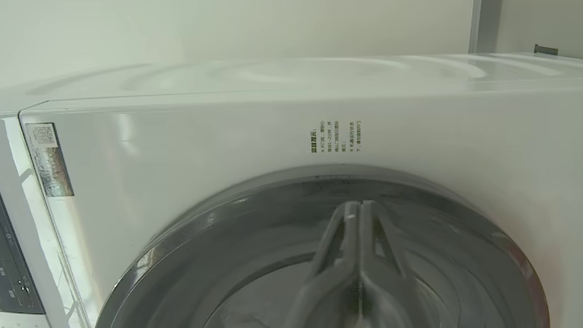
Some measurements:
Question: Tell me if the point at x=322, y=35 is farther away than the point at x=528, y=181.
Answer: yep

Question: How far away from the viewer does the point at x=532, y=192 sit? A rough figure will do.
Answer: 38 centimetres, roughly.

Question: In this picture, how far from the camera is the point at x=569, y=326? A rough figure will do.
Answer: 42 centimetres or so.

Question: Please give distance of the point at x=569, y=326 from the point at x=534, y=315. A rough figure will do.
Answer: Straight line: 10 centimetres.

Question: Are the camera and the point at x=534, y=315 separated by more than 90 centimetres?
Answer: nope

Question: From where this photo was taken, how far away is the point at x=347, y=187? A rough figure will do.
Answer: Roughly 37 centimetres from the viewpoint.

